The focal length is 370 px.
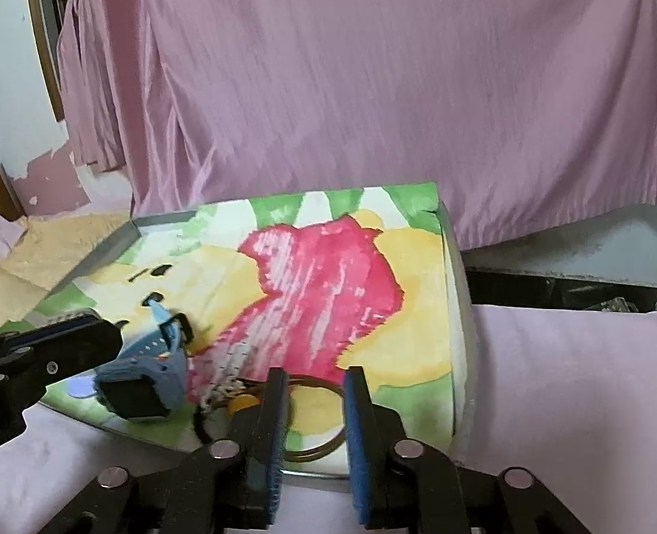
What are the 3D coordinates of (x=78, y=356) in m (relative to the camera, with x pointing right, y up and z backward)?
(-0.101, -0.035, -0.120)

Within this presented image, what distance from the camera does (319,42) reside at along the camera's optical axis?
77.9 cm

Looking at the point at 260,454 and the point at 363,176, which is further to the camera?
the point at 363,176

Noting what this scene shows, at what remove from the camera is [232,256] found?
0.330m

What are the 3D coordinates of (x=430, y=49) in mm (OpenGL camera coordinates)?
(245, 513, -732)

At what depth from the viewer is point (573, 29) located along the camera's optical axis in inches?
23.23

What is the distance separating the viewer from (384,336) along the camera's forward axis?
0.740 ft

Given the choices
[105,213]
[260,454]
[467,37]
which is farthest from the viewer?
[105,213]

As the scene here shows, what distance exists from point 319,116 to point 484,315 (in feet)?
2.507

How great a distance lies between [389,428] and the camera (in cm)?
8.9

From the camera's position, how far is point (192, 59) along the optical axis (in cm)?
81.4

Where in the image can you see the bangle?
(313, 380)

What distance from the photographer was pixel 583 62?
0.618m

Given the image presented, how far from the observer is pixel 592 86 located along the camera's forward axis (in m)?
0.631

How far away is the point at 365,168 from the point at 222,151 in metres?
0.369

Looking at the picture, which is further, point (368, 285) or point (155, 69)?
point (155, 69)

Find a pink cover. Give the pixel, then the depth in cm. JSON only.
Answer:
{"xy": [605, 420], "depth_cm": 14.5}

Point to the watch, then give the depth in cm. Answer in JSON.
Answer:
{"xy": [140, 385], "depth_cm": 17.1}

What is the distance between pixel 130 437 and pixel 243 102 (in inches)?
34.19

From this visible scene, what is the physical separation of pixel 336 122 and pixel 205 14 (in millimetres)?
467
